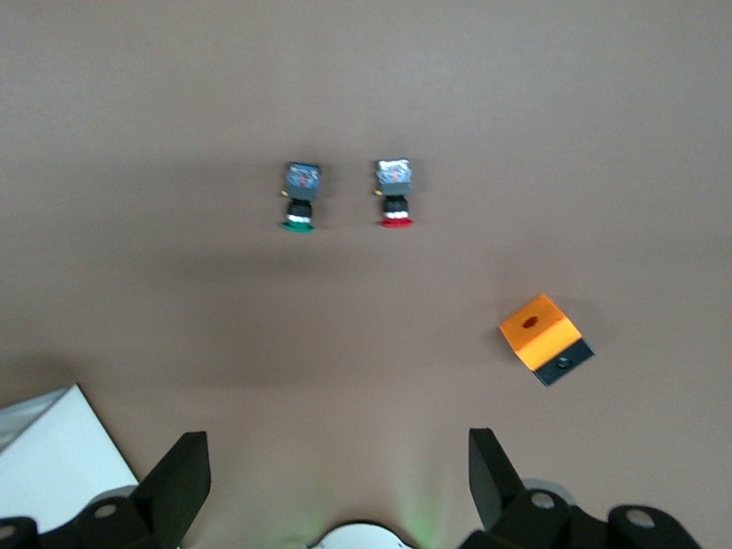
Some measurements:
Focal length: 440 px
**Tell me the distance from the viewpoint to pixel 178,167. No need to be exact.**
52 cm

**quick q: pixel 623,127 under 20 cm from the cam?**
nope

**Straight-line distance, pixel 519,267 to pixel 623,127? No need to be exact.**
20 cm

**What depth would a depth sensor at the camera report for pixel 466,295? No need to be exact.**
57 cm

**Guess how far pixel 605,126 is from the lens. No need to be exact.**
50 cm

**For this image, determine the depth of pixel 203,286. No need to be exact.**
57 cm

